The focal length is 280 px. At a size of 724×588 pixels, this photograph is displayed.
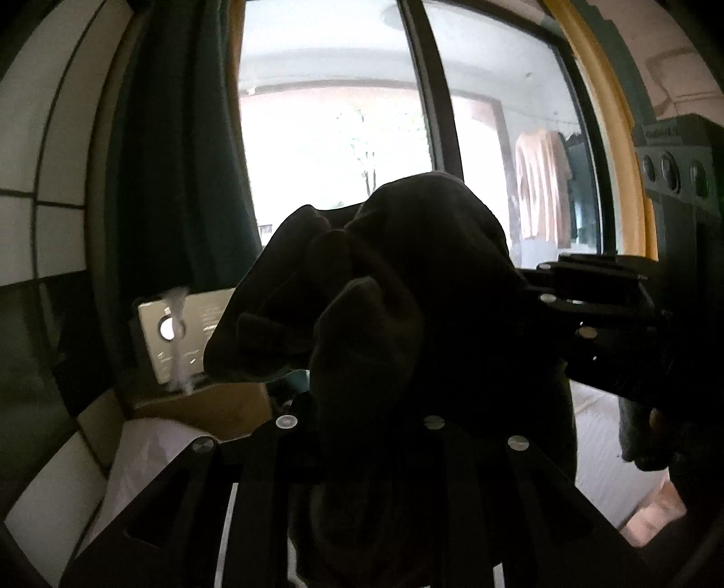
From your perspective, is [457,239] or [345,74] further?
[345,74]

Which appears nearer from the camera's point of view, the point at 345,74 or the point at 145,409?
the point at 145,409

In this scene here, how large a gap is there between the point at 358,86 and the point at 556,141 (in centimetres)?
129.1

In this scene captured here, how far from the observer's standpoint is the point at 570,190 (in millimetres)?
1262

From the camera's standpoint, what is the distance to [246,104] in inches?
51.16

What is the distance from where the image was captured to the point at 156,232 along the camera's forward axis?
0.429 metres

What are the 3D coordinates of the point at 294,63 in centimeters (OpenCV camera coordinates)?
(-38.4, -142.0, 122.7)

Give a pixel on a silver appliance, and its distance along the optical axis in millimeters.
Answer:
(181,335), 433 millimeters

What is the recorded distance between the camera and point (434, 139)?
650 mm

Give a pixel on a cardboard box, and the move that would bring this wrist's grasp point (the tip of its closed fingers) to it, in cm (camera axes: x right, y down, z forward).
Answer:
[217,407], offset (-25.6, 17.0, 30.4)

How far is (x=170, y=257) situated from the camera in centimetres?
45.8

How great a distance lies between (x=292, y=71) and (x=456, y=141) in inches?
51.69

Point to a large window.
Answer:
[335,149]

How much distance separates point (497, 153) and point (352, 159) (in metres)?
1.273

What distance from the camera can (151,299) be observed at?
419 mm

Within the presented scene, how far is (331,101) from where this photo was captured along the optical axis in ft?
4.620

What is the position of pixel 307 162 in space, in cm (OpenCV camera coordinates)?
(-30.2, -79.6, 150.9)

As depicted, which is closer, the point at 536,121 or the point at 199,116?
the point at 199,116

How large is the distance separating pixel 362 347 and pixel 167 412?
46.8 cm

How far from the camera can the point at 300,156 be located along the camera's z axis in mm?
1493
